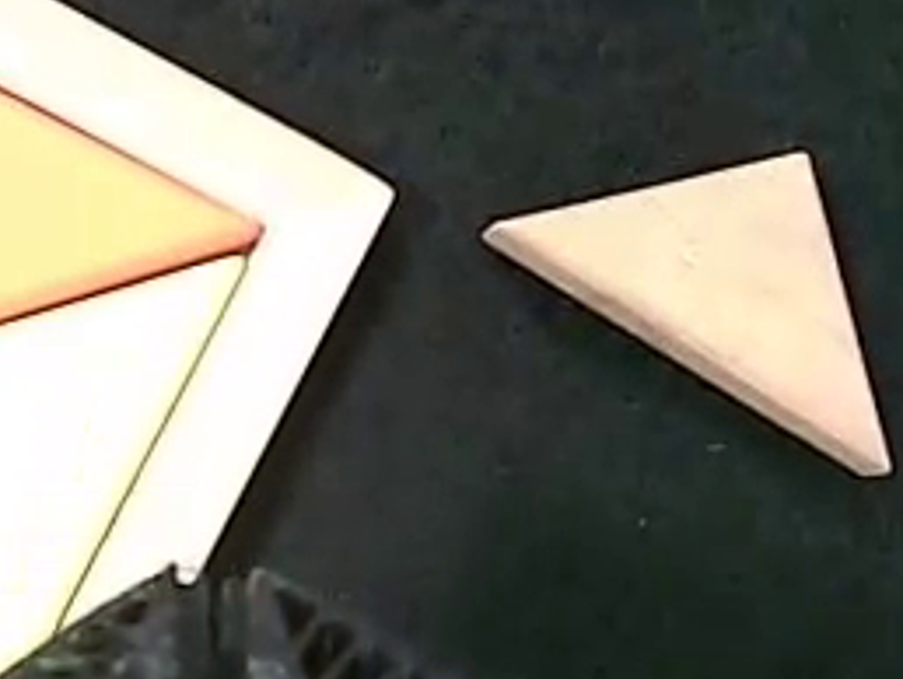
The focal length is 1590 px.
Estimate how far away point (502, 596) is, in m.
0.170
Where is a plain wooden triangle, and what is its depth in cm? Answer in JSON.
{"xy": [715, 295], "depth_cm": 16.8}
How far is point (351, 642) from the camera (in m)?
0.124
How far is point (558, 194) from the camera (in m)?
0.173
